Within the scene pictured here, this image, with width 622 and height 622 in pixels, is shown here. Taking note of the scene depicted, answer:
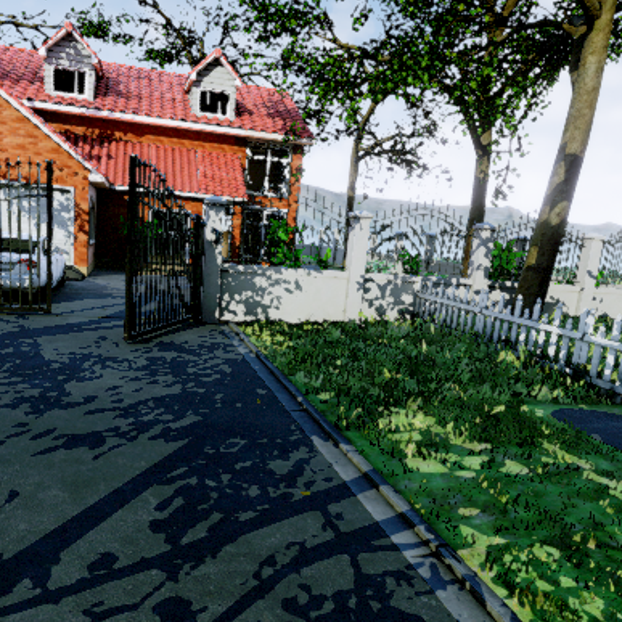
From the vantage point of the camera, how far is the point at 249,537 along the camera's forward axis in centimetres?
333

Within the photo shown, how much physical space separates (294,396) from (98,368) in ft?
8.79

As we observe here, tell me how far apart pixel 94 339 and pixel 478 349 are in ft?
21.6

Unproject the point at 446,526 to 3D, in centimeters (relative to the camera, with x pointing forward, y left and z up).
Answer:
(373, -96, -156)

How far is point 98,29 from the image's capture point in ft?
111

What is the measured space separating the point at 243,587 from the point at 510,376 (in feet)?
20.6

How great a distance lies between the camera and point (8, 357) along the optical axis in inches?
267

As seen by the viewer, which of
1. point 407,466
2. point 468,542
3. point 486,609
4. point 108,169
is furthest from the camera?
point 108,169

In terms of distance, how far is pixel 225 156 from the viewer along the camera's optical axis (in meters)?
23.4

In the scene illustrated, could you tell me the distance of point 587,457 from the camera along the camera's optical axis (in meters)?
5.19

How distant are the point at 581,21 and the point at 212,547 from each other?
14922 millimetres

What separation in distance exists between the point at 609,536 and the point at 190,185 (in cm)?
2021

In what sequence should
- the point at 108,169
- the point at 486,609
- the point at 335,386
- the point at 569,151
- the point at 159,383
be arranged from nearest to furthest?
the point at 486,609
the point at 159,383
the point at 335,386
the point at 569,151
the point at 108,169

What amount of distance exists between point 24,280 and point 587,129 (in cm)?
1256

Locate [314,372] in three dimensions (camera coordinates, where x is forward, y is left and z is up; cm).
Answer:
(751, -2, -90)

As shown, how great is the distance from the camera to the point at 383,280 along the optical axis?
12200 millimetres

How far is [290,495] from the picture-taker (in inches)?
155

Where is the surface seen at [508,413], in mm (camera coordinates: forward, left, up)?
(6230, -2319, -1229)

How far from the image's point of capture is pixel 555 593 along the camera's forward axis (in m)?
3.12

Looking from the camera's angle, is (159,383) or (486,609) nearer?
(486,609)

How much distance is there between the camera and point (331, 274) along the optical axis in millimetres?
11731

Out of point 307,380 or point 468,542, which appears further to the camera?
point 307,380

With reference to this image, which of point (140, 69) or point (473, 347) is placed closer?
point (473, 347)
